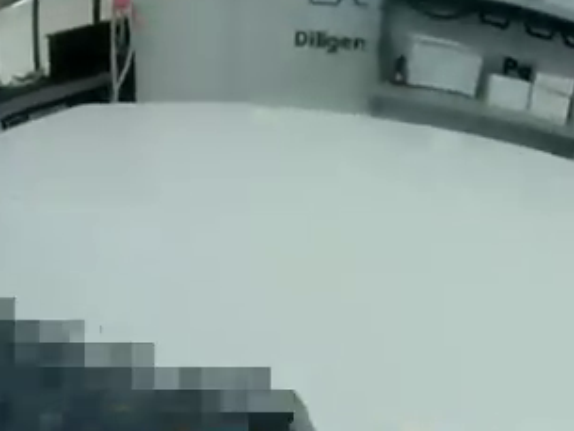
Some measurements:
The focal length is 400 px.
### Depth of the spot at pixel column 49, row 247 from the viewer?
about 298 mm

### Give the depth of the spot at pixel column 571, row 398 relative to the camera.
about 160 mm

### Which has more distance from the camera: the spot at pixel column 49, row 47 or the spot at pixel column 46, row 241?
the spot at pixel column 49, row 47

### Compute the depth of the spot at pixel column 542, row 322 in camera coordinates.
about 220 mm

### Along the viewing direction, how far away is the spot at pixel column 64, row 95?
about 2236 mm

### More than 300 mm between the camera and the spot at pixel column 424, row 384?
no

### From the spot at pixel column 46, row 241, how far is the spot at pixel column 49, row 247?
about 14 mm

